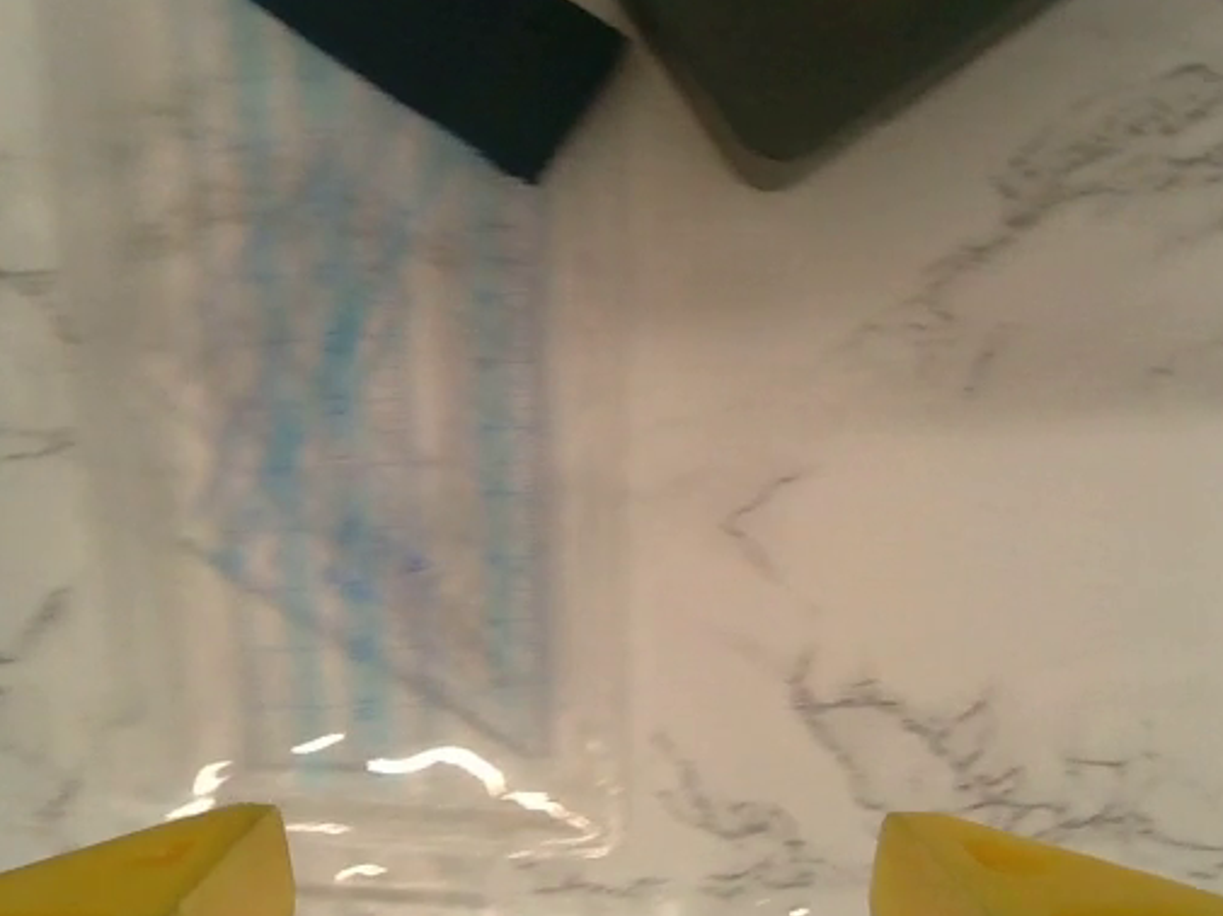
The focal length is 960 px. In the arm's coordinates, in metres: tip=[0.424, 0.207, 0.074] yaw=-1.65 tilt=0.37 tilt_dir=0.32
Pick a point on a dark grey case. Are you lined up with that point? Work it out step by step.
Dark grey case: pixel (868, 1)
Spot straight below the gripper: (640, 668)
Error right in the image ≈ 0.028 m
Error up in the image ≈ 0.088 m
Image right, in the arm's axes = (cos(yaw), sin(yaw)) = (cos(-1.65), sin(-1.65)) = (-0.079, -0.997)
Image up, in the arm's axes = (-sin(yaw), cos(yaw)) = (0.997, -0.079)
Move = error right · image right + error up · image up = 0.028 · (-0.079, -0.997) + 0.088 · (0.997, -0.079) = (0.086, -0.035) m
Target = tip + move = (0.424, 0.207) + (0.086, -0.035) = (0.510, 0.172) m
Length of the move = √(0.086² + (-0.035)²) = 0.093 m
Lined up (within 0.02 m)? 0.093 ≥ 0.02, so no
